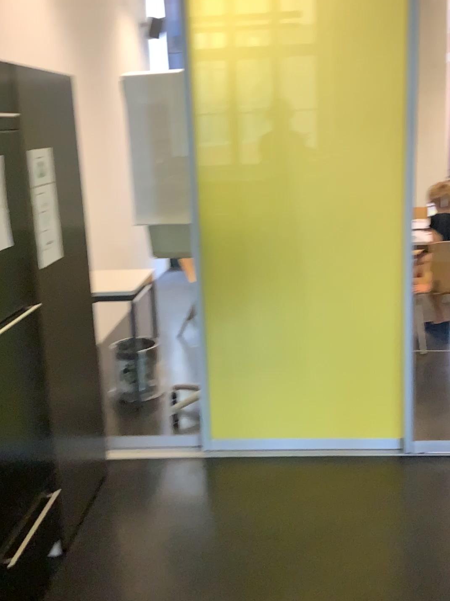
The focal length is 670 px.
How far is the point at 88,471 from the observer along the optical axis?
3.15 meters

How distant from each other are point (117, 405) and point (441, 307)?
235 cm

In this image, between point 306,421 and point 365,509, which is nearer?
point 365,509

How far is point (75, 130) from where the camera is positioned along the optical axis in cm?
394

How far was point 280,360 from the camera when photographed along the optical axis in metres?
3.38

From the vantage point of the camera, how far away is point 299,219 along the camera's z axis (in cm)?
319

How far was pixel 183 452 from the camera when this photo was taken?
11.5 feet

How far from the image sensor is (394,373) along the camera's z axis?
3309mm

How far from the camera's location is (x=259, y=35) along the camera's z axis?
2.99 metres

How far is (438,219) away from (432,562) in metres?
2.60

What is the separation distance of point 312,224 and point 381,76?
0.75m

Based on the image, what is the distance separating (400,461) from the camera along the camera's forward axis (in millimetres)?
3300

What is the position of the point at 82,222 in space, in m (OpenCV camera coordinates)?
(-0.66, -0.36, 3.09)

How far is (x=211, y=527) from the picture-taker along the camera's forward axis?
287cm

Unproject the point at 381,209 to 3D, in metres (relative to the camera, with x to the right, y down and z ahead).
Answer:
(0.74, -0.43, 3.12)

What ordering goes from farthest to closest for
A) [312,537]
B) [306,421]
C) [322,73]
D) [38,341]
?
[306,421]
[322,73]
[312,537]
[38,341]

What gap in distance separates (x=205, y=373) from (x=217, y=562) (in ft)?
3.36

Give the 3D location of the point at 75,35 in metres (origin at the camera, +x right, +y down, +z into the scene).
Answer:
(-1.01, -1.78, 4.46)

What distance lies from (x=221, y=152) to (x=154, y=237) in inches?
35.4

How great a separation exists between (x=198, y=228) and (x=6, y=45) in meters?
1.57

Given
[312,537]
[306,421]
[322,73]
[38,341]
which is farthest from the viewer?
[306,421]

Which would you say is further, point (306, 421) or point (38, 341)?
point (306, 421)
